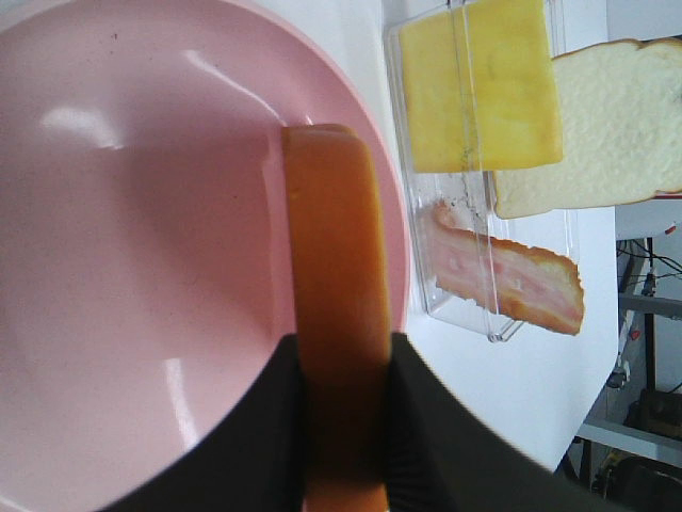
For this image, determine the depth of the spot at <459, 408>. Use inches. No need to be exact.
3 inches
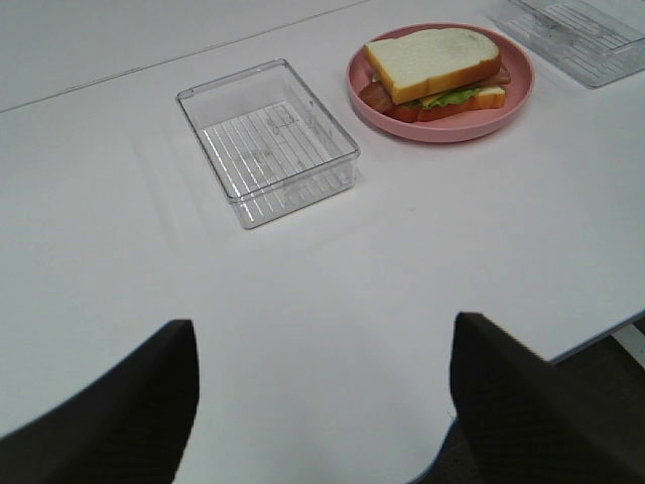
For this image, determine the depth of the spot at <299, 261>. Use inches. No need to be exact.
18 inches
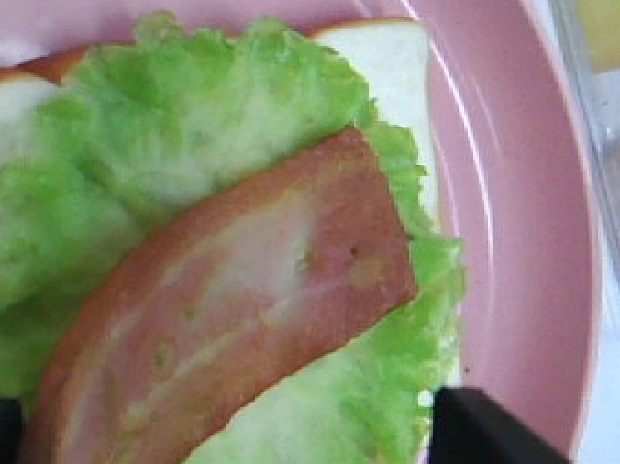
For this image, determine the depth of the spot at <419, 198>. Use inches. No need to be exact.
9 inches
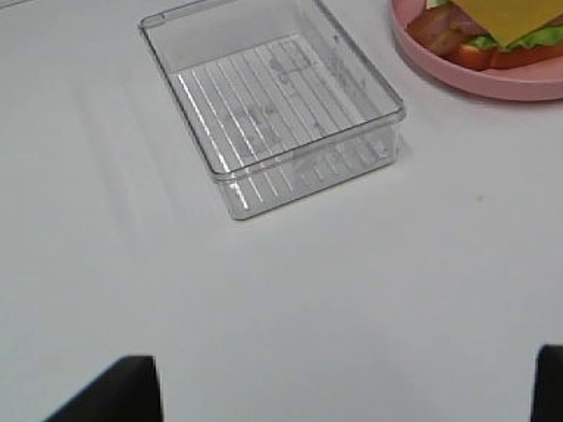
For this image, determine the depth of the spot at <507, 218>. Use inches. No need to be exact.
18 inches
